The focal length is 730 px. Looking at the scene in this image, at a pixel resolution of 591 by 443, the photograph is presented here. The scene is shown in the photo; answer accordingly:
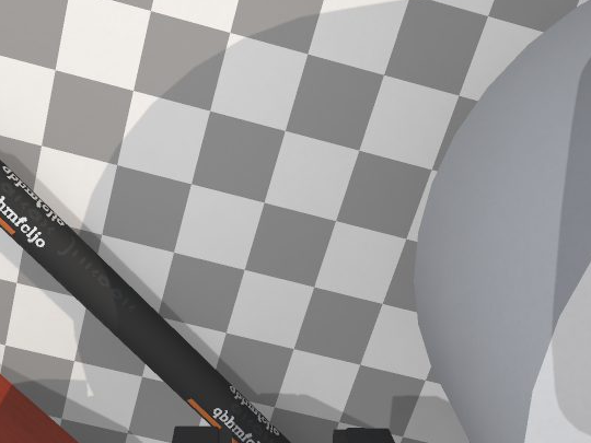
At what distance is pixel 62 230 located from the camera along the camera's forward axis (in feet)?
0.361

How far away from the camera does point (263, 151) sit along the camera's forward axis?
0.114 m

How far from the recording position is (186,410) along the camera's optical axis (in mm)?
128

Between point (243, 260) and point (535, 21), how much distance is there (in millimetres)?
57

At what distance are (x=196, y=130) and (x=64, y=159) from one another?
0.84 inches

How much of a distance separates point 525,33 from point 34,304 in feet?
0.291

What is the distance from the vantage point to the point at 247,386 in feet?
0.417

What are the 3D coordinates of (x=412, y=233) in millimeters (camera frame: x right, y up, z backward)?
(19, -2, -120)

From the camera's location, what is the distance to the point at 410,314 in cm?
12.5

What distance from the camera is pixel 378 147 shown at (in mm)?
115

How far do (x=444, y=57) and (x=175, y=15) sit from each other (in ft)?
0.133

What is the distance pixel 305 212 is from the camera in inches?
4.64

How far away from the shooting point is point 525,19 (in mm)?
111

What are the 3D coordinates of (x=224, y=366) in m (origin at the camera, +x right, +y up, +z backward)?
(-0.012, -0.025, -0.126)

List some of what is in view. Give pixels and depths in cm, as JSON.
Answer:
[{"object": "pen", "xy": [122, 309], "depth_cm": 11.3}]
